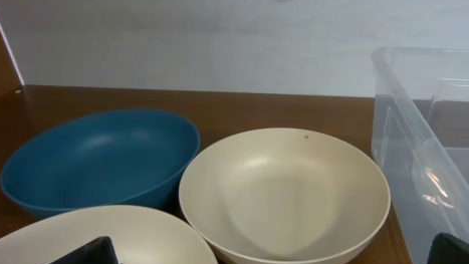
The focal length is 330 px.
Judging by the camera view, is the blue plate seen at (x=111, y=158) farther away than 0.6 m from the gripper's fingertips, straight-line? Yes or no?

No

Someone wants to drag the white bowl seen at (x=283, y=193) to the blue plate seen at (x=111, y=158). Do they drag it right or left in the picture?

left

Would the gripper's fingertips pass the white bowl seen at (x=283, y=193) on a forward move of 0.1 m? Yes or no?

No

